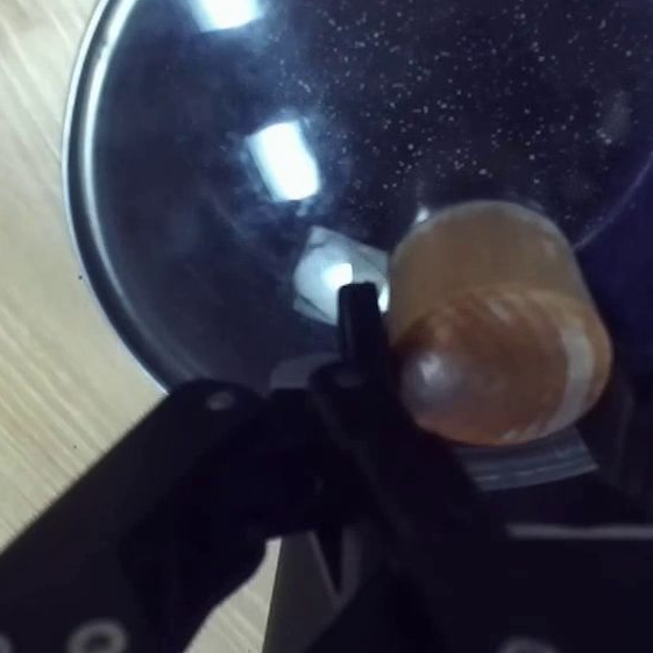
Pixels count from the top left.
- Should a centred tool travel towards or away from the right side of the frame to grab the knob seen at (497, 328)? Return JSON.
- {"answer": "towards"}
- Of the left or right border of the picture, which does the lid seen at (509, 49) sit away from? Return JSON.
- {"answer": "left"}
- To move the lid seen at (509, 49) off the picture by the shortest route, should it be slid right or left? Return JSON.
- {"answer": "right"}
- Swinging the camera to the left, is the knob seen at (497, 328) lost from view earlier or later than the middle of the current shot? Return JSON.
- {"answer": "earlier"}
